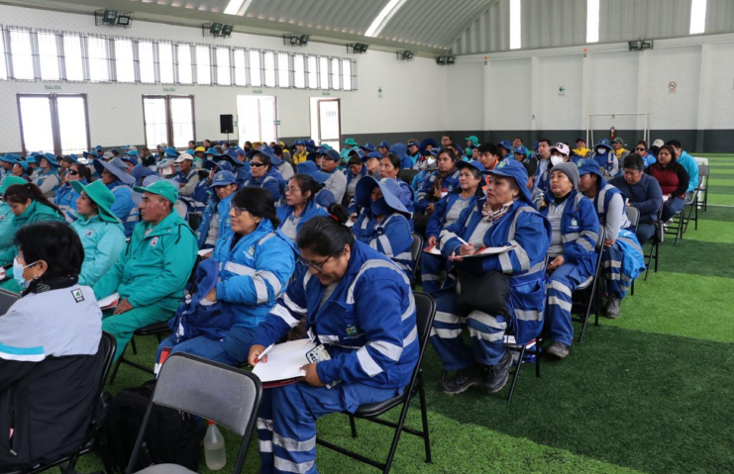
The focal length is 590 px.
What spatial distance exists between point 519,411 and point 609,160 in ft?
26.9

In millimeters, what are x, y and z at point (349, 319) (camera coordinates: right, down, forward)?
(-81, 374, 2661)

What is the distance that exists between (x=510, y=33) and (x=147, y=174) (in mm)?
21272

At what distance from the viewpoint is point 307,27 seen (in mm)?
21011

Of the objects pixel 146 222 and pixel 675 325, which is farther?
pixel 675 325

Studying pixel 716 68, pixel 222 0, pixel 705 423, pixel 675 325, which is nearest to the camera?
pixel 705 423

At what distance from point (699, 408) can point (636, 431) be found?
56cm

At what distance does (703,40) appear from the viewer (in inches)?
908

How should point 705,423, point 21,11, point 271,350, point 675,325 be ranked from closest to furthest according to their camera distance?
1. point 271,350
2. point 705,423
3. point 675,325
4. point 21,11

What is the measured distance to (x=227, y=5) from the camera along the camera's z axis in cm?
1822

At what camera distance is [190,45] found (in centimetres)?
1785

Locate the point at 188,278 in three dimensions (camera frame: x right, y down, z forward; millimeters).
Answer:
(-1247, 291, 4091)

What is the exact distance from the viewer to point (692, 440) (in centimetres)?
333

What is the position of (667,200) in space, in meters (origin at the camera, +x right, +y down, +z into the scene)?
(4.05, -0.50, 7.94)

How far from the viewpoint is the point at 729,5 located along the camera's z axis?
2249cm

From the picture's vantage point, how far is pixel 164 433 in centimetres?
298

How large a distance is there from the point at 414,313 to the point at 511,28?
26.5 m

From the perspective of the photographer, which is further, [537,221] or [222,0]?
[222,0]

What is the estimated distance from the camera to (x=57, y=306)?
252 centimetres

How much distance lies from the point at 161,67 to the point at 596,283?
608 inches

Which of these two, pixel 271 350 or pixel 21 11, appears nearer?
pixel 271 350

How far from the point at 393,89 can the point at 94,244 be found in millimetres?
22518

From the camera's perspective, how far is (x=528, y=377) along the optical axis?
14.0ft
